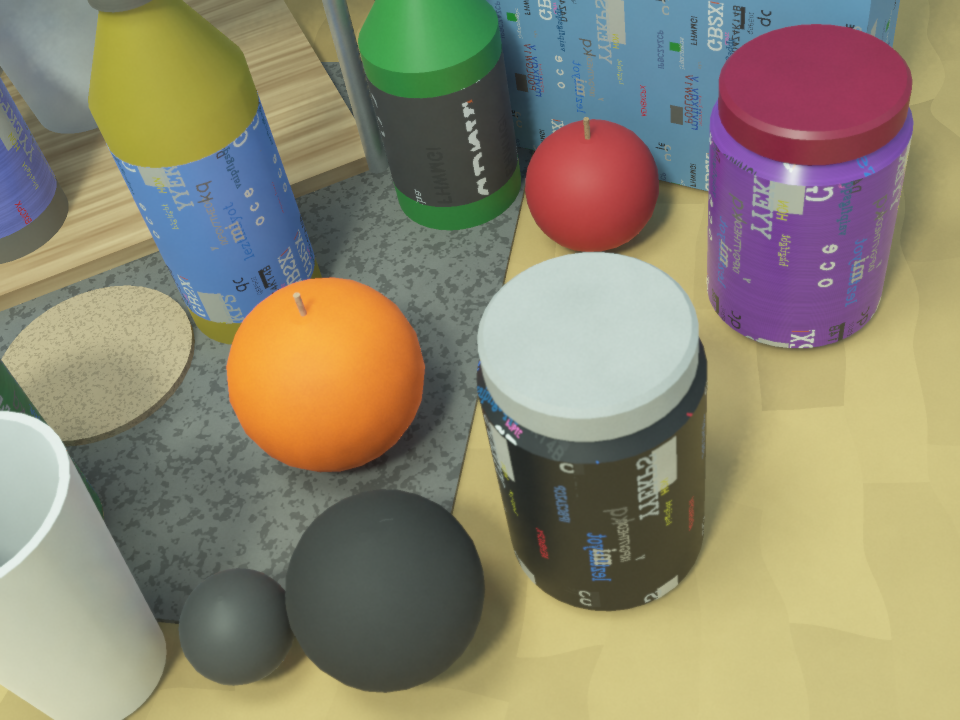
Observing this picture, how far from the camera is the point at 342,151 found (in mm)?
573

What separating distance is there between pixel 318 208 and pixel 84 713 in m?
0.27

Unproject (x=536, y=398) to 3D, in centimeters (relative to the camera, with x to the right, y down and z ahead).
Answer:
(1.6, 1.1, 32.0)

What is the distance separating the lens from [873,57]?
402 millimetres

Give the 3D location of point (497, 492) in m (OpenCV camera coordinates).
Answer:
(0.007, 0.052, 0.441)

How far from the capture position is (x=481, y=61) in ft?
1.56

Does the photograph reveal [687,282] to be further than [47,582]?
Yes

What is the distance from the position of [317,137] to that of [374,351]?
8.26 inches

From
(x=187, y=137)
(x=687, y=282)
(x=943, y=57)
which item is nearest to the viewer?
(x=187, y=137)

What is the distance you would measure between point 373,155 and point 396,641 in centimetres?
28.8

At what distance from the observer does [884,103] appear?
0.39 metres

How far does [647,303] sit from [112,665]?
212 millimetres

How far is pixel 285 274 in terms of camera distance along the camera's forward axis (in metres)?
0.49

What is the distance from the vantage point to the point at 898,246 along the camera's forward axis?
19.49 inches

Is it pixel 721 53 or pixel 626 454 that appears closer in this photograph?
pixel 626 454

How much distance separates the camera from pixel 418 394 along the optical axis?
1.423ft

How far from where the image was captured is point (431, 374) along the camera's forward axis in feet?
1.58

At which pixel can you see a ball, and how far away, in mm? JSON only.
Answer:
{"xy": [384, 590], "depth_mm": 346}
